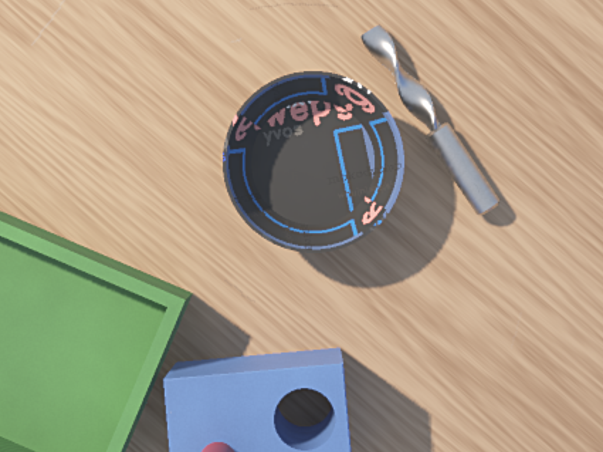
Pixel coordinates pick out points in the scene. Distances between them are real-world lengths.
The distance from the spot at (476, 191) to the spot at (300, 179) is 3.0 inches.
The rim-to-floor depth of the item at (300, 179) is 0.8 inches.
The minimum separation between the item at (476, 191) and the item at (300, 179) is 0.6 inches.
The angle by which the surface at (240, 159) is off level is 63°.
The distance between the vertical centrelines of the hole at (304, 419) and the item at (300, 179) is 4.1 inches.
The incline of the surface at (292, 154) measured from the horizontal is 0°.
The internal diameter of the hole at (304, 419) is 1.0 inches.
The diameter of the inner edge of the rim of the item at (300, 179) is 2.9 inches.
